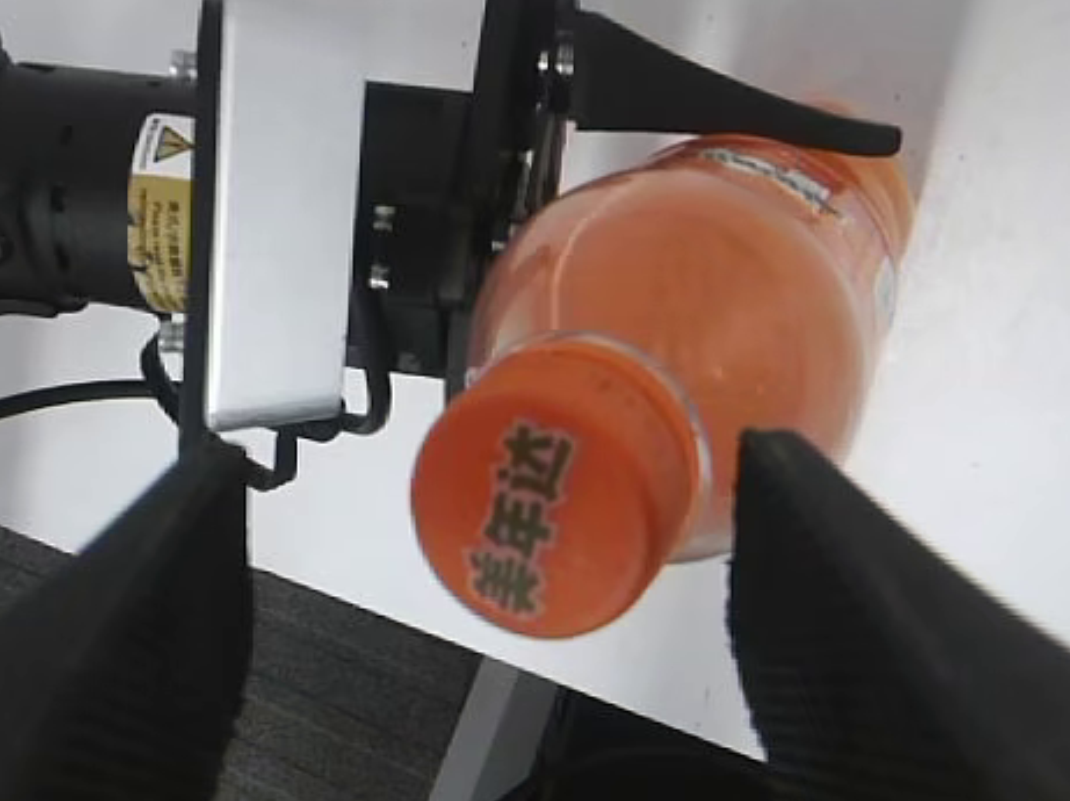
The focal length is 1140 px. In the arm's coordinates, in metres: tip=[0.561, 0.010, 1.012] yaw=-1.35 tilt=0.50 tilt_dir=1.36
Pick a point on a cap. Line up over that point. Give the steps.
Cap: at (558, 481)
Where the gripper would land: (529, 495)
Error right in the picture: about 0.003 m
Error up in the picture: about 0.001 m
Picture right, in the arm's axes = (cos(yaw), sin(yaw)) = (cos(-1.35), sin(-1.35)) = (0.219, -0.976)
Picture up, in the arm's axes = (-sin(yaw), cos(yaw)) = (0.976, 0.219)
Move = error right * picture right + error up * picture up = 0.003 * (0.219, -0.976) + 0.001 * (0.976, 0.219) = (0.002, -0.003) m
New position = tip + move = (0.561, 0.010) + (0.002, -0.003) = (0.563, 0.007) m
Length of the move = sqrt(0.002^2 + (-0.003)^2) = 0.004 m
Lined up before the move (within 0.02 m)? 0.004 < 0.02, so yes
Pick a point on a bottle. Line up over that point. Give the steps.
Bottle: at (702, 296)
Where the gripper would land: (529, 495)
Error right in the picture: about 0.008 m
Error up in the picture: about 0.015 m
Picture right, in the arm's axes = (cos(yaw), sin(yaw)) = (cos(-1.35), sin(-1.35)) = (0.219, -0.976)
Picture up, in the arm's axes = (-sin(yaw), cos(yaw)) = (0.976, 0.219)
Move = error right * picture right + error up * picture up = 0.008 * (0.219, -0.976) + 0.015 * (0.976, 0.219) = (0.016, -0.005) m
New position = tip + move = (0.561, 0.010) + (0.016, -0.005) = (0.577, 0.005) m
Length of the move = sqrt(0.016^2 + (-0.005)^2) = 0.017 m
Lined up before the move (within 0.02 m)? 0.017 < 0.02, so yes
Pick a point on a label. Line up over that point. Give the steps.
Label: at (161, 177)
Where the gripper would land: (529, 495)
Error right in the picture: about -0.123 m
Error up in the picture: about 0.019 m
Picture right, in the arm's axes = (cos(yaw), sin(yaw)) = (cos(-1.35), sin(-1.35)) = (0.219, -0.976)
Picture up, in the arm's axes = (-sin(yaw), cos(yaw)) = (0.976, 0.219)
Move = error right * picture right + error up * picture up = -0.123 * (0.219, -0.976) + 0.019 * (0.976, 0.219) = (-0.008, 0.124) m
New position = tip + move = (0.561, 0.010) + (-0.008, 0.124) = (0.553, 0.134) m
Length of the move = sqrt((-0.008)^2 + 0.124^2) = 0.124 m
Lined up before the move (within 0.02 m)? 0.124 >= 0.02, so no
